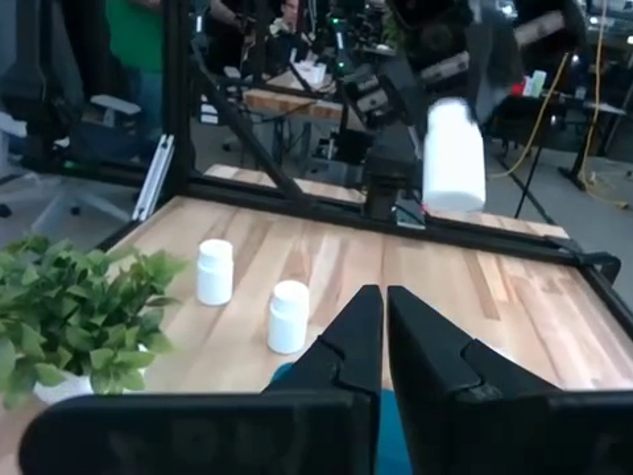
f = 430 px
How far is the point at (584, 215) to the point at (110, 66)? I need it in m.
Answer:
about 3.66 m
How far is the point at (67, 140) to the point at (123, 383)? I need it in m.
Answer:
about 0.65 m
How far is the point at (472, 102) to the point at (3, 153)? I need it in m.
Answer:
about 2.24 m
